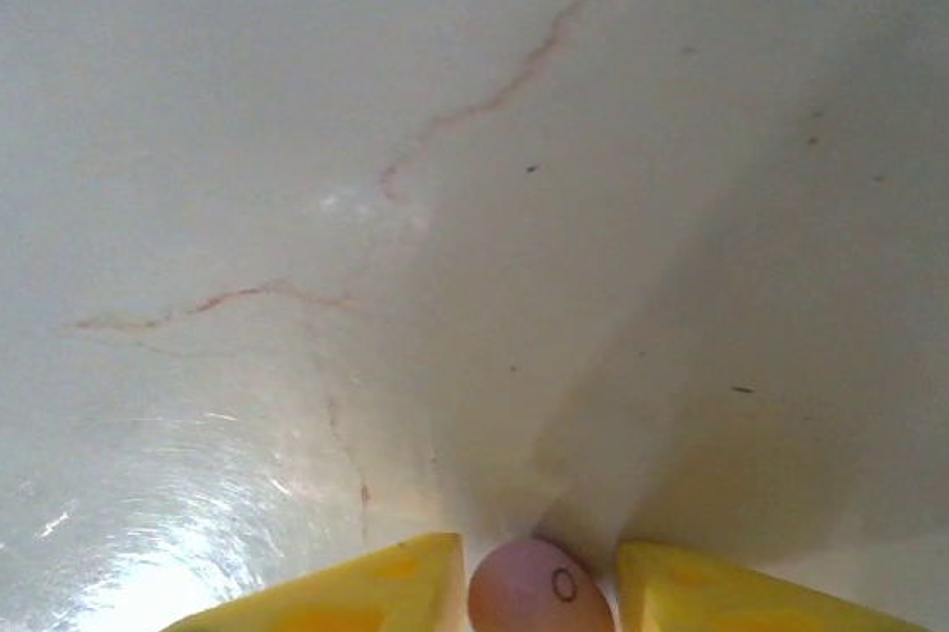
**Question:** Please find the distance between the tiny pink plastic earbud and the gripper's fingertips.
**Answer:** The gap is 0.8 centimetres.

